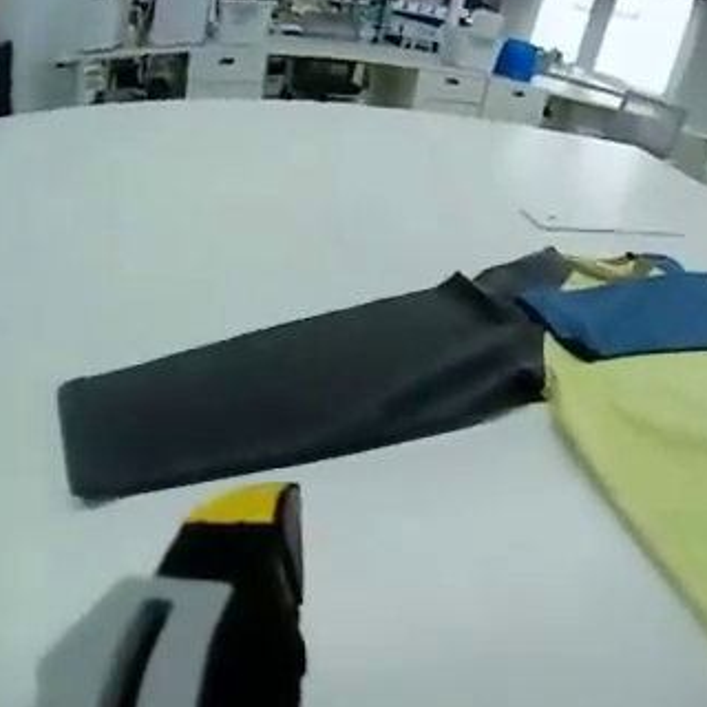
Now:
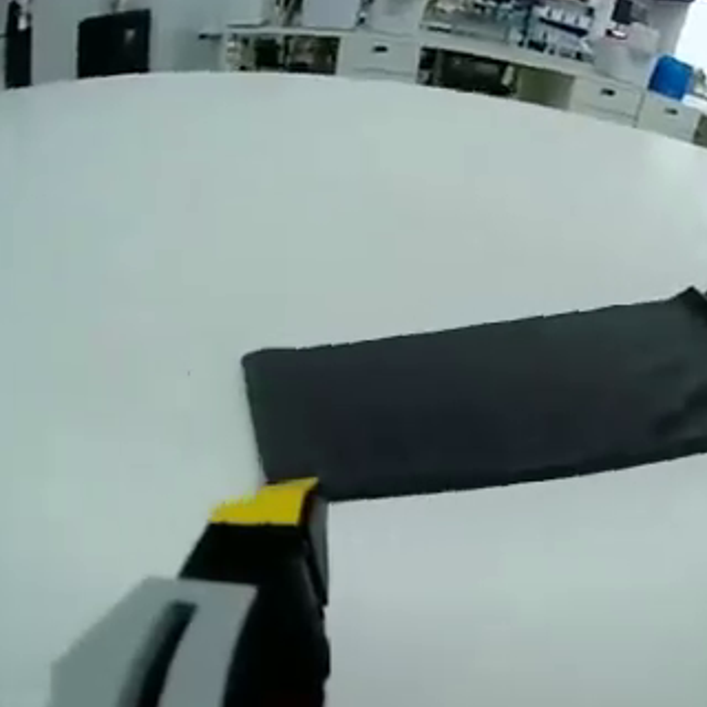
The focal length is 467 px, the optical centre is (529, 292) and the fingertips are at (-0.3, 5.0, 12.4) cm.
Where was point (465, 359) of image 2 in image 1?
[252, 360]
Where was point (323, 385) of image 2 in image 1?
[128, 401]
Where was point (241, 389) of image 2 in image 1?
[56, 418]
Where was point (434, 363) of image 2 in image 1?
[226, 368]
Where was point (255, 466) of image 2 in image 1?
[66, 485]
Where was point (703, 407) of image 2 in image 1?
[448, 388]
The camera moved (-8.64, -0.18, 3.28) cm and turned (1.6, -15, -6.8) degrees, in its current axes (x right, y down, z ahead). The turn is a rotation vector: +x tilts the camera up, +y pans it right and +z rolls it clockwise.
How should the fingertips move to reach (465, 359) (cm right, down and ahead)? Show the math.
Match in image 1: (252, 360)
Lens distortion: too large to triangulate
Estimated depth ≈ 24.9 cm
Right of the camera = (x − centre x) × depth ÷ focal length = (465 − 529) × 24.9 ÷ 467 = -3.4 cm
Down from the camera = (y − centre y) × depth ÷ focal length = (359 − 292) × 24.9 ÷ 467 = 3.6 cm
Offset = (right, down, depth) − fingertips = (-3.4, 3.6, 24.9) − (-0.3, 5.0, 12.4) = (-3.1, -1.4, 12.5) cm
Between the fingers? no
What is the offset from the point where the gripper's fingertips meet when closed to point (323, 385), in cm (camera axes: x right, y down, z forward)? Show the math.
Match in image 1: (128, 401)
Lens distortion: too large to triangulate
Estimated depth ≈ 20.6 cm
Right of the camera ≈ -9.9 cm
Down from the camera ≈ 4.5 cm
Offset = (right, down, depth) − fingertips = (-9.9, 4.5, 20.6) − (-0.3, 5.0, 12.4) = (-9.6, -0.5, 8.2) cm
Between the fingers? no
